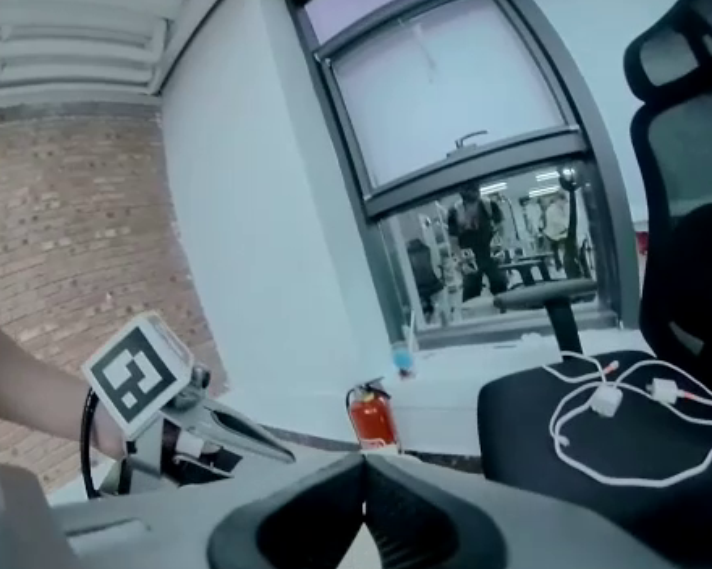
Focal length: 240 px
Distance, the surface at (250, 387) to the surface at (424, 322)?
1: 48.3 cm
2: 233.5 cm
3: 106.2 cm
3
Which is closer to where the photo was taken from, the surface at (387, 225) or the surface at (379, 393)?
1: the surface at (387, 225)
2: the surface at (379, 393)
2
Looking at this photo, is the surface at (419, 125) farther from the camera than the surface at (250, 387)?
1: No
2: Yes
1
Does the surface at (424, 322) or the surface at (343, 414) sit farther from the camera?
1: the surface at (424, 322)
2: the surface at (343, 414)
1
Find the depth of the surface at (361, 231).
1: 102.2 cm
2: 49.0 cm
1
